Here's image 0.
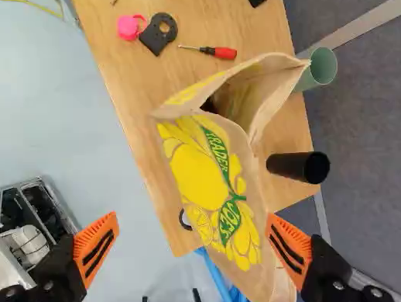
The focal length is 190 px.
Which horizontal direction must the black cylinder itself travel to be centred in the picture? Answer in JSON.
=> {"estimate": "left"}
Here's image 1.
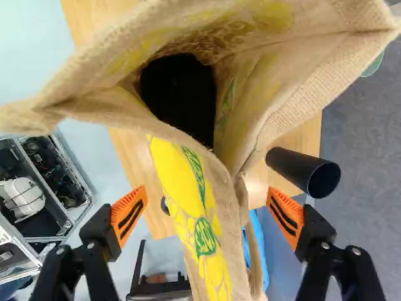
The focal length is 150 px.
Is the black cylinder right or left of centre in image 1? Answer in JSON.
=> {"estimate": "right"}
